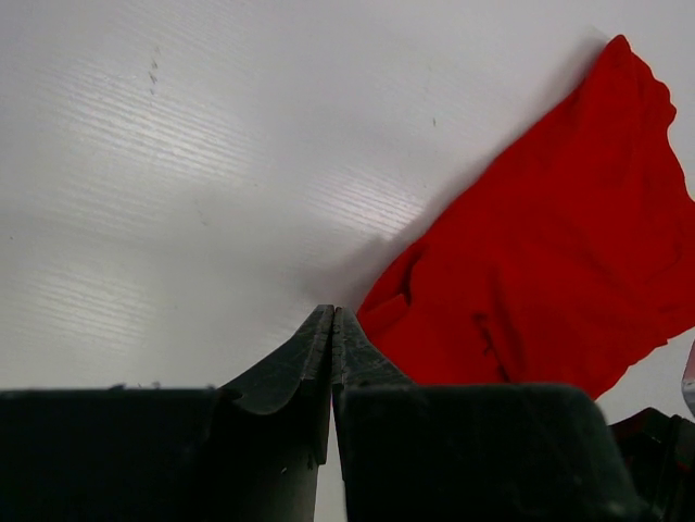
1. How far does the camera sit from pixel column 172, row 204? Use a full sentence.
The photo places pixel column 172, row 204 at a depth of 253mm.
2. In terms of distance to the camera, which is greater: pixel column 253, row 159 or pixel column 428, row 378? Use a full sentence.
Of the two, pixel column 253, row 159 and pixel column 428, row 378, the farther is pixel column 428, row 378.
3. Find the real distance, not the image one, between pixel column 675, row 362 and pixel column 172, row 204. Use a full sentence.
The actual distance between pixel column 675, row 362 and pixel column 172, row 204 is close to 493mm.
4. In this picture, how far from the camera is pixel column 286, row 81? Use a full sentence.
Pixel column 286, row 81 appears at a camera distance of 262mm.
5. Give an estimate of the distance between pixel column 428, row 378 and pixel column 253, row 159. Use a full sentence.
Pixel column 253, row 159 lies at a distance from pixel column 428, row 378 of about 200mm.
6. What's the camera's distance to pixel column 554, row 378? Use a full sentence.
The distance between the lens and pixel column 554, row 378 is 361mm.
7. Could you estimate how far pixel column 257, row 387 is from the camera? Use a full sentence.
The distance from the camera to pixel column 257, row 387 is 78mm.
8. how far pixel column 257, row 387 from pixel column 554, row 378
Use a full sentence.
Pixel column 257, row 387 and pixel column 554, row 378 are 350mm apart.
